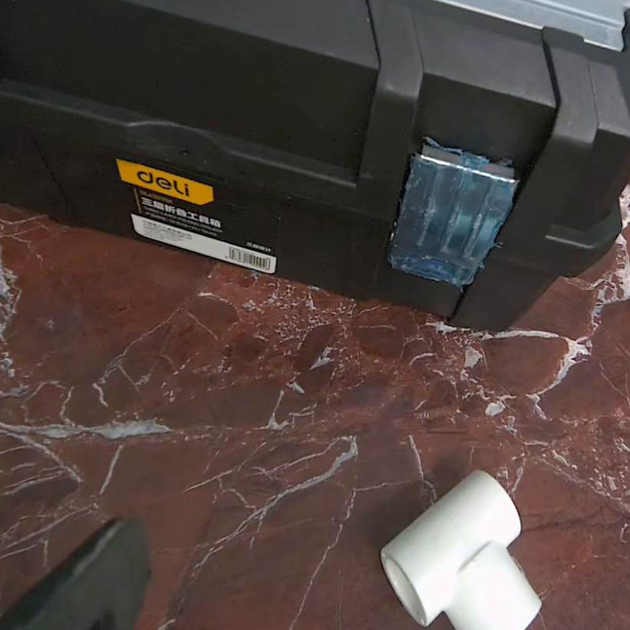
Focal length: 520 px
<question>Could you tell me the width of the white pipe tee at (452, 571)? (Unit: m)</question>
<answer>0.06 m.</answer>
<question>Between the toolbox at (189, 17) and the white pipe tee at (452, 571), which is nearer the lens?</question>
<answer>The toolbox.</answer>
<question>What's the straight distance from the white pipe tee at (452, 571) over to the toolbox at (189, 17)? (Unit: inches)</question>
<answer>9 in.</answer>
